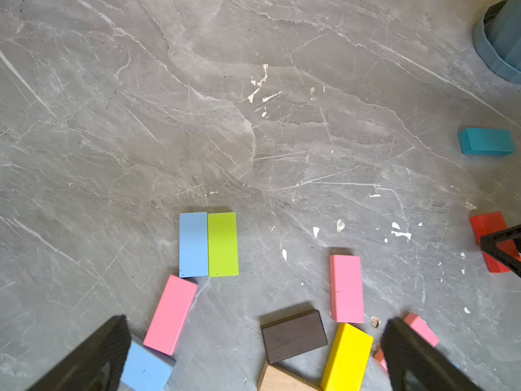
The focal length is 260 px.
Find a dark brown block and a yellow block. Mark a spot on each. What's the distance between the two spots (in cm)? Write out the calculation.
Dark brown block: at (294, 336), depth ≈ 25.1 cm
Yellow block: at (347, 364), depth ≈ 24.8 cm
Offset in the image plane ≈ 5.4 cm
Depth offset = 25.1 - 24.8 = 0.3 cm
Straight-line distance = √(offset in the image plane² + depth offset²) = √(5.4² + 0.3²) = 5.4 cm
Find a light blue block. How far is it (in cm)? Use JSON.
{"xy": [193, 244], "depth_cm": 26.7}
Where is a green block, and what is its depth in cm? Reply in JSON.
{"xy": [222, 244], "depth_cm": 26.9}
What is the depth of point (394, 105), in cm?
35.4
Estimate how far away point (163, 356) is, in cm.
24.2
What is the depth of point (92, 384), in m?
0.081
